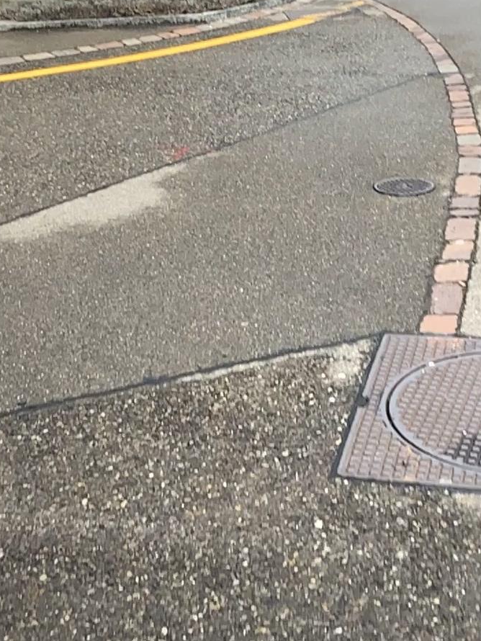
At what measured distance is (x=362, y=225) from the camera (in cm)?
432

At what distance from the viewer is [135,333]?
3589mm

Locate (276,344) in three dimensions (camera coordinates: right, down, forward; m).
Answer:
(0.11, 0.07, 3.48)

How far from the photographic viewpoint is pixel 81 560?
2.58 metres

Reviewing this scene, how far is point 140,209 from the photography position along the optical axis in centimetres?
472

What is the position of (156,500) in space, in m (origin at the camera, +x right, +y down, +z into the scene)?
(-0.19, 0.42, 2.77)

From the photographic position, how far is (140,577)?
2.51 meters

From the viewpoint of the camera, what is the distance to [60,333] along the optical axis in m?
3.61

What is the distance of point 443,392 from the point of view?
3.17 m

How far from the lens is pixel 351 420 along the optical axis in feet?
10.0

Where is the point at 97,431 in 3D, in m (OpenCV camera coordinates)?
(-0.37, 0.29, 3.08)

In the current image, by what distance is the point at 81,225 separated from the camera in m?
4.53
